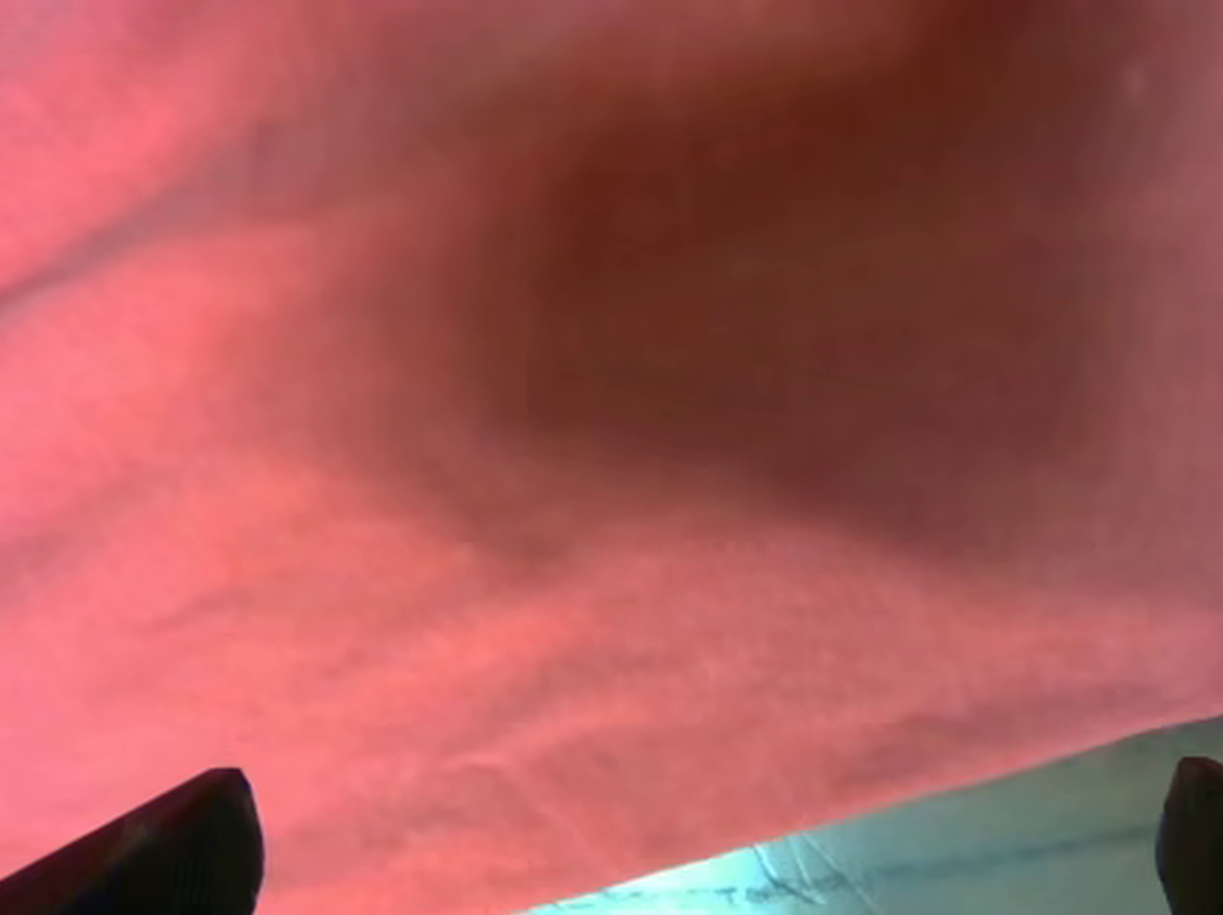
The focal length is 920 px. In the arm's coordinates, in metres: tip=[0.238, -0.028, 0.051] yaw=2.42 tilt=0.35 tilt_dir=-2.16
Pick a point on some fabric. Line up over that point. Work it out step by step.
Fabric: pixel (611, 427)
Where the gripper would land: (719, 673)
Offset right in the image ≈ -0.019 m
Offset up in the image ≈ 0.042 m
Image right, in the arm's axes = (cos(yaw), sin(yaw)) = (cos(2.42), sin(2.42)) = (-0.751, 0.661)
Image up, in the arm's axes = (-sin(yaw), cos(yaw)) = (-0.661, -0.751)
Move = offset right × image right + offset up × image up = -0.019 × (-0.751, 0.661) + 0.042 × (-0.661, -0.751) = (-0.013, -0.044) m
Target = tip + move = (0.238, -0.028) + (-0.013, -0.044) = (0.225, -0.072) m
Distance to move = √((-0.013)² + (-0.044)²) = 0.046 m
Already lined up (within 0.02 m)? 0.046 ≥ 0.02, so no
